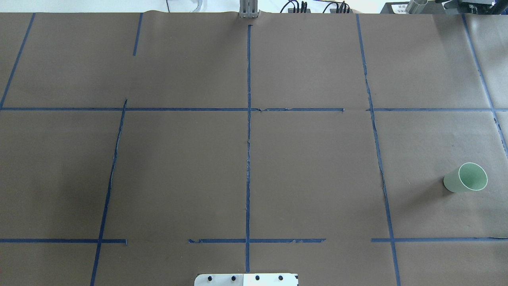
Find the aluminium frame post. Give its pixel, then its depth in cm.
(248, 8), 99.0 cm
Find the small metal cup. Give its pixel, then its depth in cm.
(414, 7), 107.4 cm
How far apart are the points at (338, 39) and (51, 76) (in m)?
1.005
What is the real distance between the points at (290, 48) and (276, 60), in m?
0.072
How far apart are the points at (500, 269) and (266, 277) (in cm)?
62.9
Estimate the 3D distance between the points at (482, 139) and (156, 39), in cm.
113.4
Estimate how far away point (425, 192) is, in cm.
80.9
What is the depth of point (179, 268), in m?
0.733
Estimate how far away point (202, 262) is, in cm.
73.6
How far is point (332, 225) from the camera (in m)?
0.771
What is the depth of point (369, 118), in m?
0.890
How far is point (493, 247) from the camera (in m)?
0.760
